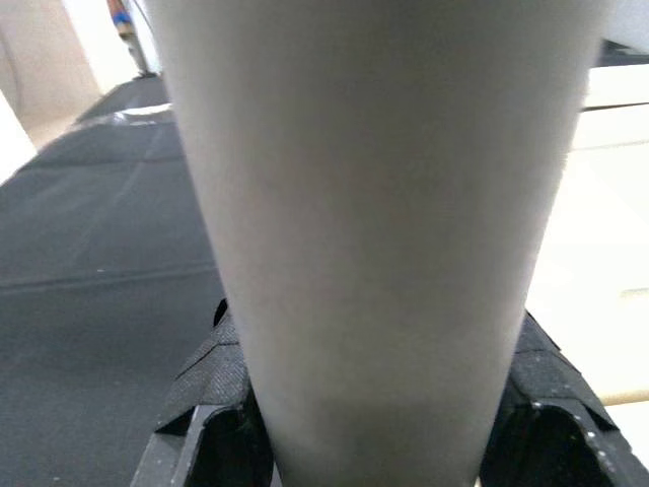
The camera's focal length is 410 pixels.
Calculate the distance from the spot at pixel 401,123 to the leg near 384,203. Around 8 mm.
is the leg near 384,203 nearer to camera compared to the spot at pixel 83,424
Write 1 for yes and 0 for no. 1
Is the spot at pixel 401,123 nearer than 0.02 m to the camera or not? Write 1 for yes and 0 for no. 0
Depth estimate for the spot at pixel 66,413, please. It's 216 mm away.
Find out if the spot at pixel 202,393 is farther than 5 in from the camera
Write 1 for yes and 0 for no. 0
